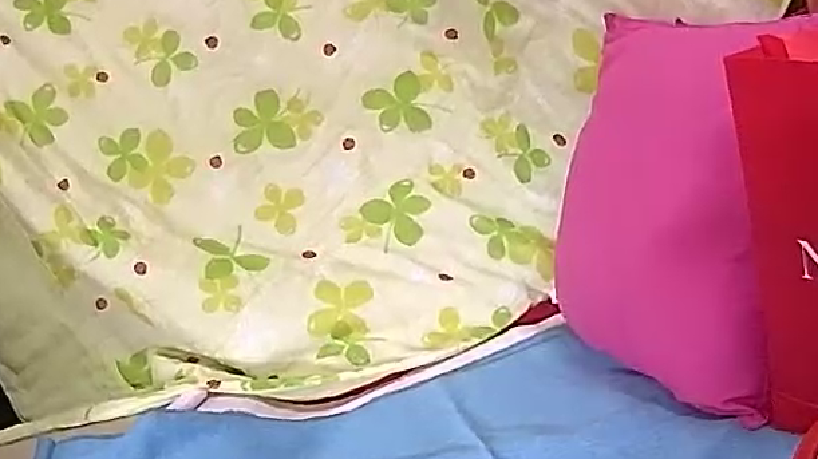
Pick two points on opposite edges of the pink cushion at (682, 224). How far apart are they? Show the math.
Actual size ≈ 34.9 cm
Endpoints: (646, 373), (733, 24)
Size in pixels = √((733 − 646)² + (373 − 24)²) = 360 px
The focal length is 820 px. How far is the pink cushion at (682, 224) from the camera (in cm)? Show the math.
Depth = focal length × actual size ÷ size in pixels = 820 × 34.9 ÷ 360 = 79.5 cm
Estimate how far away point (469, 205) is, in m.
1.176
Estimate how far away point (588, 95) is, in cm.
103.7
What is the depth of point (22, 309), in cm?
112.6
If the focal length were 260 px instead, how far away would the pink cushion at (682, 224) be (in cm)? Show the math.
Depth = focal length × actual size ÷ size in pixels = 260 × 34.9 ÷ 360 = 25.2 cm
